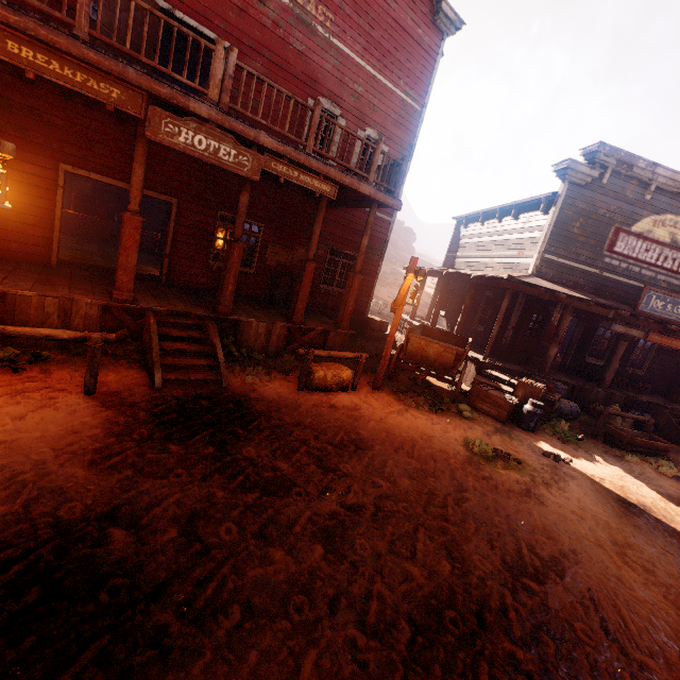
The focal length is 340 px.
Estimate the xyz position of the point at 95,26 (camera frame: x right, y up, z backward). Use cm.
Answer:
(-466, 598, -647)

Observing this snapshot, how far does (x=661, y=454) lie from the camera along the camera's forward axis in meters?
8.99

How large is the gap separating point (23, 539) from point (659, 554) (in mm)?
7592

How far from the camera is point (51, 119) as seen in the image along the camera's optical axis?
7246mm

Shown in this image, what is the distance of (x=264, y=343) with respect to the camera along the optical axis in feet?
28.3

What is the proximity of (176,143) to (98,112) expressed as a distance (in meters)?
3.49

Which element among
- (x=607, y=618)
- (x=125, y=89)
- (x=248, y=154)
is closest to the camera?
(x=607, y=618)

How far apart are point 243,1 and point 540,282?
1146cm

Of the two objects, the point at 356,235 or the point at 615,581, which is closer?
the point at 615,581

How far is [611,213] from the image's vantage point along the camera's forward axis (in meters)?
12.4

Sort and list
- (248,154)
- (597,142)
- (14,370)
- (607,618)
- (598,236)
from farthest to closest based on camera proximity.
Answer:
(598,236)
(597,142)
(248,154)
(14,370)
(607,618)

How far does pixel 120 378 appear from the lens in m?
5.70

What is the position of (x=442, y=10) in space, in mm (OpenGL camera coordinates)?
(3487, 11219, -11562)

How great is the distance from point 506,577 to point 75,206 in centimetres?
2156

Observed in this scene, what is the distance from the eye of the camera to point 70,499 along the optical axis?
10.5 feet

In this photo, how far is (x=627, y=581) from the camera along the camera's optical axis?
13.5ft

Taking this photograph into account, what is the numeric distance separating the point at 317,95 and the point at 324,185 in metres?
4.54

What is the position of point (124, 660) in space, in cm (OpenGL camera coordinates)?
(-137, -204, -216)

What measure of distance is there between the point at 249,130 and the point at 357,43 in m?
6.90

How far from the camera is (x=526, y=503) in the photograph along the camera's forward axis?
17.4 feet

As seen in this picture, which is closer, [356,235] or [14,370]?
[14,370]

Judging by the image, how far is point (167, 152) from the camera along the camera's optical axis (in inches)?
338

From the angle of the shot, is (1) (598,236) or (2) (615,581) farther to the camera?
(1) (598,236)
